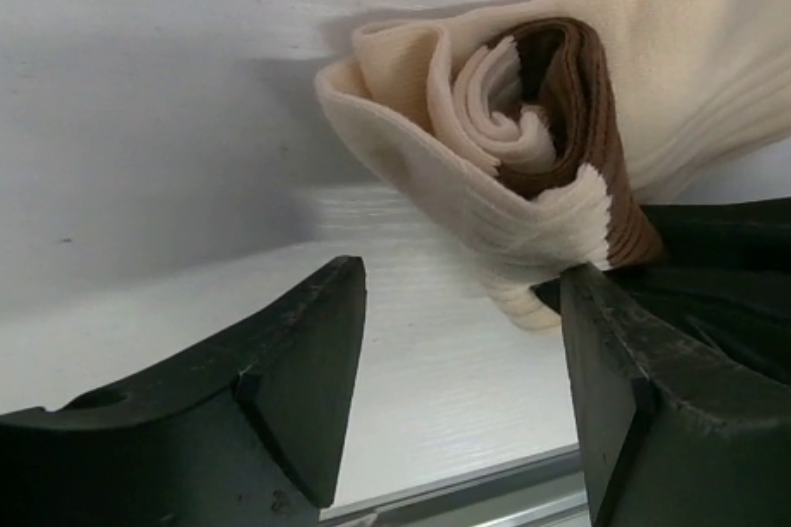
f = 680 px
depth of the bundled cream fabric sock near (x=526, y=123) (inches)	5.4
gripper lateral delta to the bundled cream fabric sock (inches; use signs: + is left)	-0.5
